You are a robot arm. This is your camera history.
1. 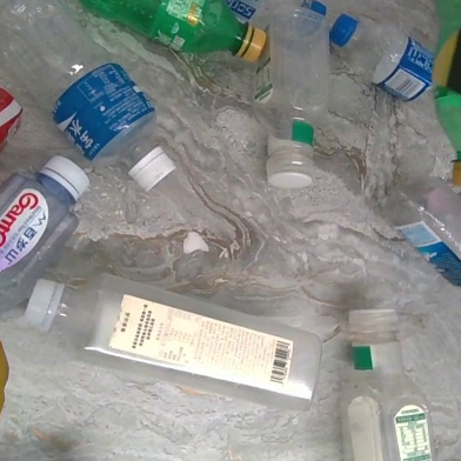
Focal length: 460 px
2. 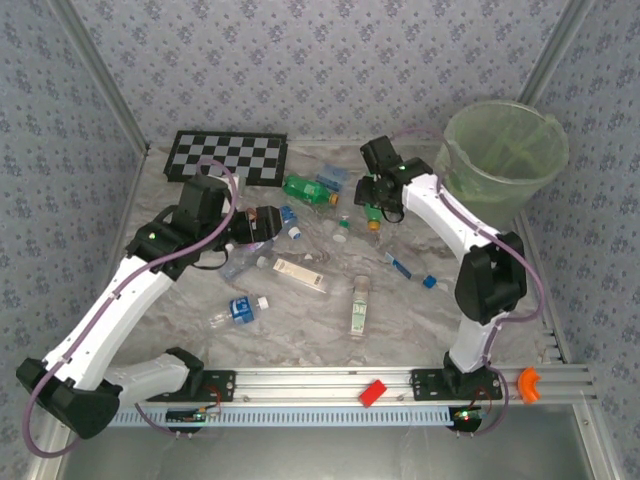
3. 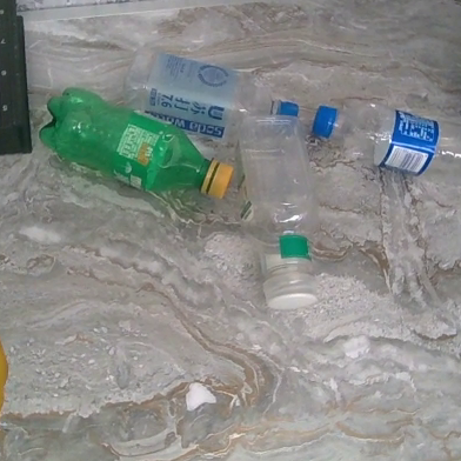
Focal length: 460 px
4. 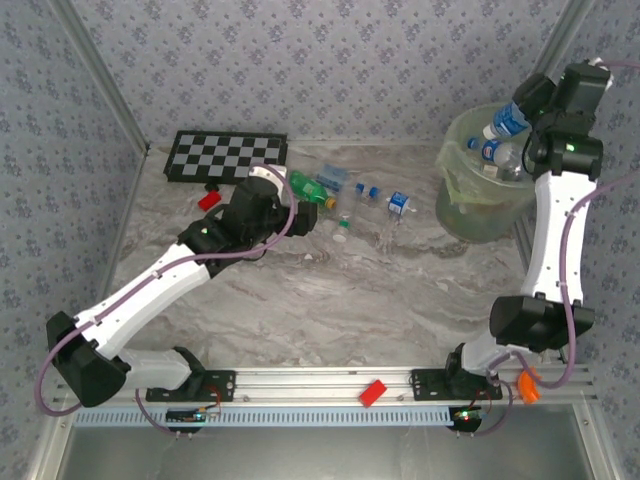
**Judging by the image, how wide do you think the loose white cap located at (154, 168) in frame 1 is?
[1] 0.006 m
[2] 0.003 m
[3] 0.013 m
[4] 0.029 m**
[4] 0.029 m

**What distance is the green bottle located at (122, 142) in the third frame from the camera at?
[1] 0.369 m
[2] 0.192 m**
[1] 0.369 m

